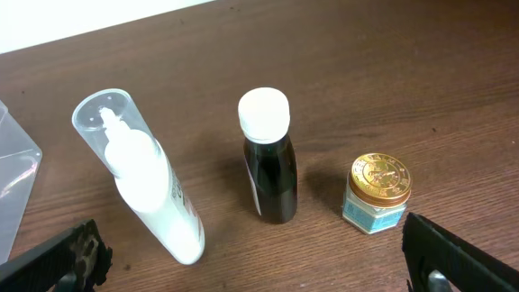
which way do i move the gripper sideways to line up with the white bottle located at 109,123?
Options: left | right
left
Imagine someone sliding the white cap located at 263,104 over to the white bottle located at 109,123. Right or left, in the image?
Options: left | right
left
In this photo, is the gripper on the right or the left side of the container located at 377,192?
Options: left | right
left
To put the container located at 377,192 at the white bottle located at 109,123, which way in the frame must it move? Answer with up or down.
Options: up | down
up
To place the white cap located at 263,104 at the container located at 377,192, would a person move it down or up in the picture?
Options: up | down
down
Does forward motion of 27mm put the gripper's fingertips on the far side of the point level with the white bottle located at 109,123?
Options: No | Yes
No
